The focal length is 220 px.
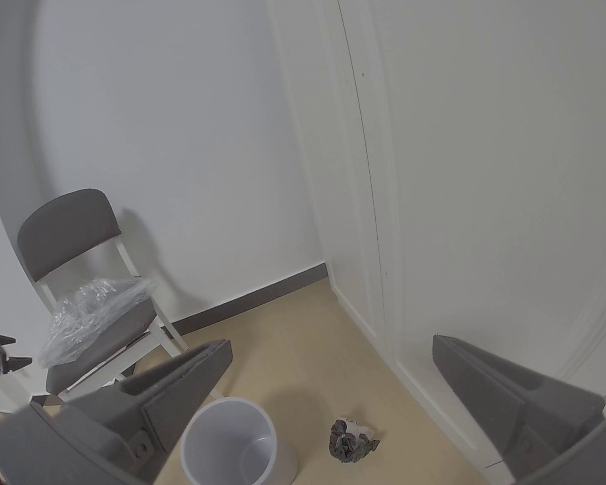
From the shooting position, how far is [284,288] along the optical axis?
1.096 metres

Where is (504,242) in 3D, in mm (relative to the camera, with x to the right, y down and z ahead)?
(189, 2, 154)

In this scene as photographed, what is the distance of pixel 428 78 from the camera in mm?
163

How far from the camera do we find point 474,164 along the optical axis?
159mm

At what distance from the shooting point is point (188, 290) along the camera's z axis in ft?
3.095

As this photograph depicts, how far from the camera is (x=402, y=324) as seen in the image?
16.33 inches

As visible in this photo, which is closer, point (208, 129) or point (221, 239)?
point (208, 129)

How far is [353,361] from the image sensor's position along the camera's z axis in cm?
70.1

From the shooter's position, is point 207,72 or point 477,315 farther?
point 207,72

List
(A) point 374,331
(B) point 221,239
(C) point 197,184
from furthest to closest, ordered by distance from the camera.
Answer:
1. (B) point 221,239
2. (C) point 197,184
3. (A) point 374,331

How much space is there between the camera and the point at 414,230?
28.6cm

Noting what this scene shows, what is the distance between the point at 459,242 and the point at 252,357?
855mm

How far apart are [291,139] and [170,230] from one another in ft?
2.028

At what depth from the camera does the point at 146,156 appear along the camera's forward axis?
0.698m

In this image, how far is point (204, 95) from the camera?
2.226 ft

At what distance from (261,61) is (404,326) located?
3.250 feet

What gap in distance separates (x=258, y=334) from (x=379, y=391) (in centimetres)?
55.4

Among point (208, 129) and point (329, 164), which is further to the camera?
point (208, 129)

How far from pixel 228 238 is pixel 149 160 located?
0.444 metres

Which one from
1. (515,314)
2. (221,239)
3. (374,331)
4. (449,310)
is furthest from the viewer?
(221,239)

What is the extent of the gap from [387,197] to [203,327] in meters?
1.077

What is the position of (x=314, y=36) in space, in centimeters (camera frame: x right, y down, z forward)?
(1.0, -38.9, 31.3)

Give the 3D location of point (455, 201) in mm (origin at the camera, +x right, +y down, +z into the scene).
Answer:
(164, -44, 197)
